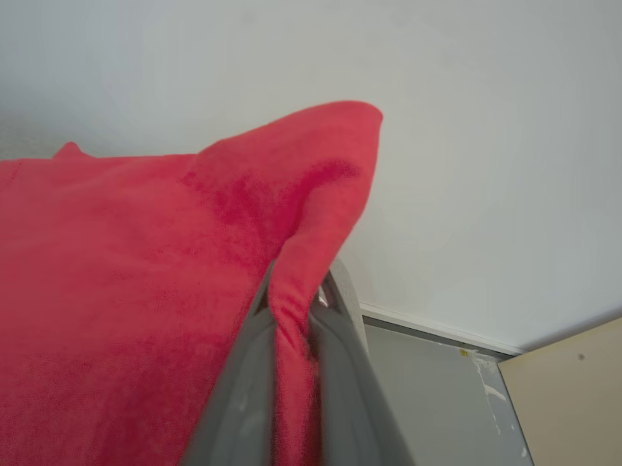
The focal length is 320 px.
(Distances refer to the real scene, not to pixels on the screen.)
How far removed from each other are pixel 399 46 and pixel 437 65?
0.04 meters

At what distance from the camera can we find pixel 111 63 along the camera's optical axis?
328mm

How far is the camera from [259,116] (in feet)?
1.21

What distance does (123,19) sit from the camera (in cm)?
30.2

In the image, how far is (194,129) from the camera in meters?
0.38

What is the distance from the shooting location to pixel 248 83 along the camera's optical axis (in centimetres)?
34.5

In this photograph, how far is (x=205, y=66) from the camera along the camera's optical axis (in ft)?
1.09

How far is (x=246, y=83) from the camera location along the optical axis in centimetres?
34.5

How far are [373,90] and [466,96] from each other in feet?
0.32

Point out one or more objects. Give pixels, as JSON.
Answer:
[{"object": "pale wall", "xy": [541, 162]}]

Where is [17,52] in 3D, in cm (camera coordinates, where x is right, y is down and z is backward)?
(-29.1, -18.1, -31.4)

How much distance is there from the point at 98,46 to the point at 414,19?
0.989 ft

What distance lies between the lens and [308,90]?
1.142 ft

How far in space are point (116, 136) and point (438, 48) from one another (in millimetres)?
362

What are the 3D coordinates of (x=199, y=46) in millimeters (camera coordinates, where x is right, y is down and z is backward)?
(-108, -181, -320)
